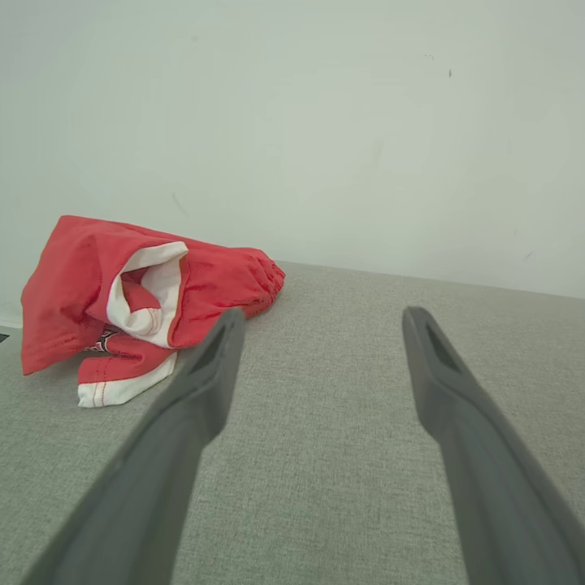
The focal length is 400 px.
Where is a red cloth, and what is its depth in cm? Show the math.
Position in the image: (132, 287)
Opposite edges: (131, 397), (163, 233)
Size in pixels = √((163 − 131)² + (397 − 233)²) = 167 px
Actual size ≈ 12.0 cm
Depth = focal length × actual size / size in pixels = 400 × 12.0 / 167 = 28.7 cm
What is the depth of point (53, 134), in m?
0.62
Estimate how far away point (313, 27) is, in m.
0.53
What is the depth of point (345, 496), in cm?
22.2
